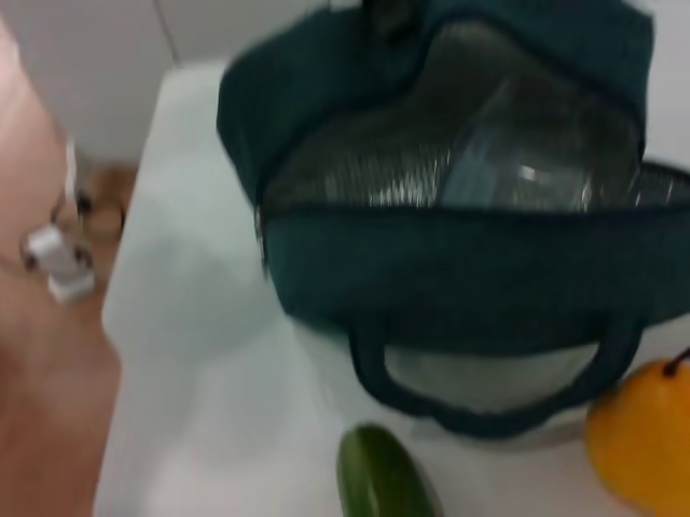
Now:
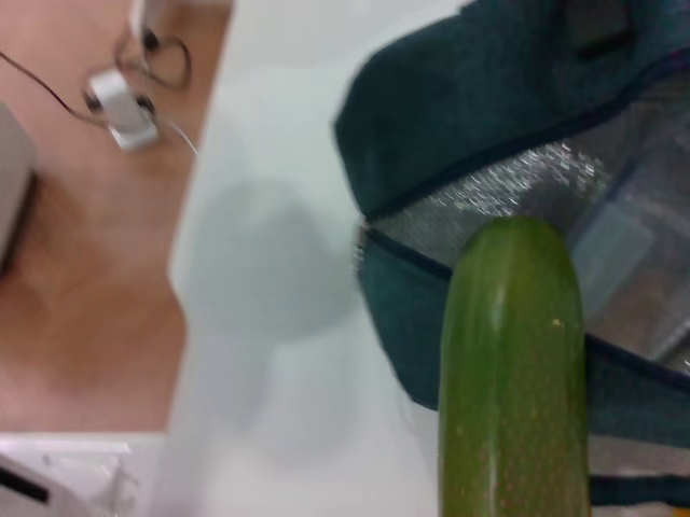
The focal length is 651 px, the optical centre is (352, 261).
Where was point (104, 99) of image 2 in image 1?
[40, 253]
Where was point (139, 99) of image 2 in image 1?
[76, 251]
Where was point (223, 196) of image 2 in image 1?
[145, 254]
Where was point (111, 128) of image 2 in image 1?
[48, 279]
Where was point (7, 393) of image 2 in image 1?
out of view
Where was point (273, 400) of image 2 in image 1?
[198, 409]
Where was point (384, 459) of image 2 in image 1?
[304, 441]
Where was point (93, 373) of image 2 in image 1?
out of view
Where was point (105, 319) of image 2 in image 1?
[46, 472]
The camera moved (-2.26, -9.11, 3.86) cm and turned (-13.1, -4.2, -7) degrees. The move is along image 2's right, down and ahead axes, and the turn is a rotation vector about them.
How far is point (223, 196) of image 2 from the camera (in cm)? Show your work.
Match in image 1: (145, 254)
Lens distortion: small
Corrected for the turn = (145, 254) rotated by (13.1, 4.2, 7) degrees = (202, 81)
Shift in y = 81 - 196 = -115 px
Pixels from centre = 81 - 261 = -180 px
Depth = (focal length * move down - pixels from centre * move ahead) / shift = (651 * (-9.11) - (-180) * 3.86) / (-115) = (-5930.61 - (-694.8)) / (-115) = -5235.81 / (-115) = 45.5 cm
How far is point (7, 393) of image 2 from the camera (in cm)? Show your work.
Match in image 1: out of view, so can't triangulate
Depth by eye: about 144.2 cm
